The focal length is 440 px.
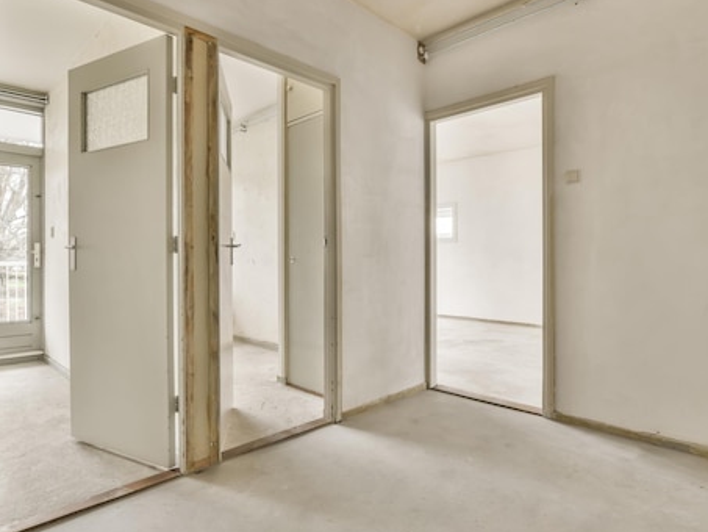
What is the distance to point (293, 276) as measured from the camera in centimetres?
372

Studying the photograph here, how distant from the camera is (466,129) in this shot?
6118mm

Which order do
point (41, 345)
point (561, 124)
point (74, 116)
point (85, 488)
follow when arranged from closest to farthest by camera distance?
point (85, 488) < point (74, 116) < point (561, 124) < point (41, 345)

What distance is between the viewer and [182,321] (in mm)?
2092

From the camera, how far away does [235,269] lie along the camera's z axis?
5740 millimetres

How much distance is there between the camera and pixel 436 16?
3.28 m

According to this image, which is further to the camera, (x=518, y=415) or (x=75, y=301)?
(x=518, y=415)

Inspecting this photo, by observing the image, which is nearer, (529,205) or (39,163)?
(39,163)

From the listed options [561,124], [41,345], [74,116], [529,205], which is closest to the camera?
[74,116]

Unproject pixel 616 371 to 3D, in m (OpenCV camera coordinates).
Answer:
(1.57, 0.64, 2.83)

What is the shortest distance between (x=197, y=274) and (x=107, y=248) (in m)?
0.57

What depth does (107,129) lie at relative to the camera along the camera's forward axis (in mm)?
2300

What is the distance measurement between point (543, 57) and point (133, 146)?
8.71 feet

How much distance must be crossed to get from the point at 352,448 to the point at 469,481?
655 mm

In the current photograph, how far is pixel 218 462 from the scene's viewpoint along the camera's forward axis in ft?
7.31

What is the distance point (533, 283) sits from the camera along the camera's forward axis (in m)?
7.20

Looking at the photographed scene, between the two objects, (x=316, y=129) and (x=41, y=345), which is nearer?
(x=316, y=129)

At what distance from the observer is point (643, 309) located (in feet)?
8.99

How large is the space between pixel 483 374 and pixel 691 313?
1874mm

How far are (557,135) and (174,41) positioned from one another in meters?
2.40

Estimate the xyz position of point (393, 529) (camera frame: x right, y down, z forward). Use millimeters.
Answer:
(147, 1032, 1751)

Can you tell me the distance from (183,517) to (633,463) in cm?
224

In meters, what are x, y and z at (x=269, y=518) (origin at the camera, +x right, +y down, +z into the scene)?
(-0.35, 1.03, 1.78)
